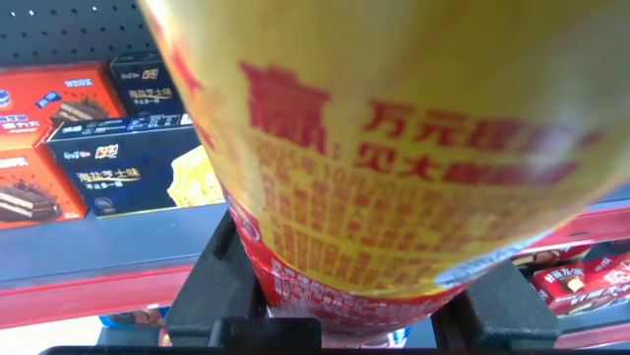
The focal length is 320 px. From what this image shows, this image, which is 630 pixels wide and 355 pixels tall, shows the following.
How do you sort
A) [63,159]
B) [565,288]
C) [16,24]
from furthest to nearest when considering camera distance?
[565,288], [16,24], [63,159]

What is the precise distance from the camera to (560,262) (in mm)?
723

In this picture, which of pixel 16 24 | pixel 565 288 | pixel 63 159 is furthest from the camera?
pixel 565 288

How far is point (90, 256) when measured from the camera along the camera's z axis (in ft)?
1.042

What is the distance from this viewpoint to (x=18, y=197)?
1.051ft

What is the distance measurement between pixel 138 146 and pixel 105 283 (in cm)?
13.1

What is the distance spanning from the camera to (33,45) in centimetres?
41.6

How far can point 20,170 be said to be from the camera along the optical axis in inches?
11.87

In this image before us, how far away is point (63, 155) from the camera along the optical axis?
0.298 m

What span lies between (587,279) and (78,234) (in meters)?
0.856

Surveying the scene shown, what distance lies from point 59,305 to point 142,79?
280 mm

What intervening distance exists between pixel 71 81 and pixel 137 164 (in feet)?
0.658

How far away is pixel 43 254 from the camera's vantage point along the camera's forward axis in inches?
12.56

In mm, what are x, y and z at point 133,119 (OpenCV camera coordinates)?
(-172, -58, 311)

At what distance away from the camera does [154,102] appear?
1.479ft

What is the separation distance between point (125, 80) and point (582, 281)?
871 millimetres

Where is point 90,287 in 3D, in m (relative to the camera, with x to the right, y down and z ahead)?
(-0.208, 0.100, 0.302)

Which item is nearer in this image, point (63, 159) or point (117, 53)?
point (63, 159)

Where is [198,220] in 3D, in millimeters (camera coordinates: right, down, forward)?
(-123, 43, 350)

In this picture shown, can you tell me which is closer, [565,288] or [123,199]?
[123,199]

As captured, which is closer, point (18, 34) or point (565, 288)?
point (18, 34)

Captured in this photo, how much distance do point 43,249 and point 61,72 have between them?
22.6cm

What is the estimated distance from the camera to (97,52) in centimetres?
43.4
